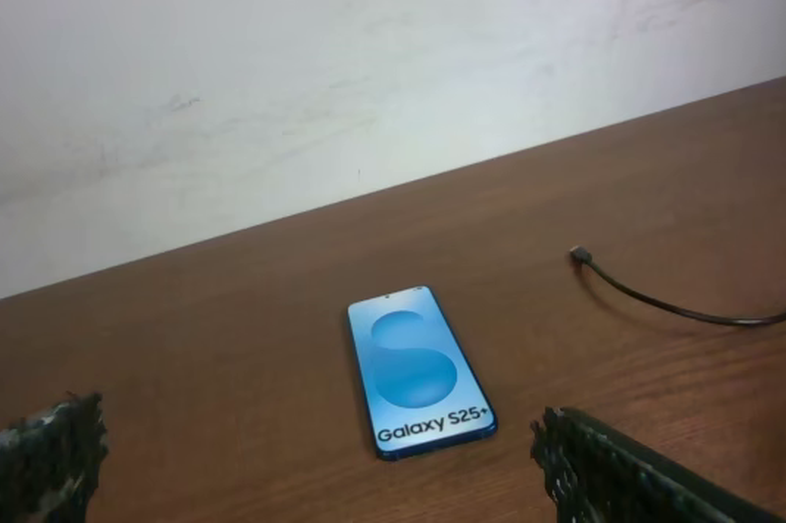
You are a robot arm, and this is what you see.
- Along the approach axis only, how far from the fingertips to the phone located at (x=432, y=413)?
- 156 millimetres.
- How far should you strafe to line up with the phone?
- Best guess: 65 millimetres to the right.
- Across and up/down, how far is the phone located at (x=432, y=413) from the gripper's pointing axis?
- Move 65 millimetres to the right and 146 millimetres down.
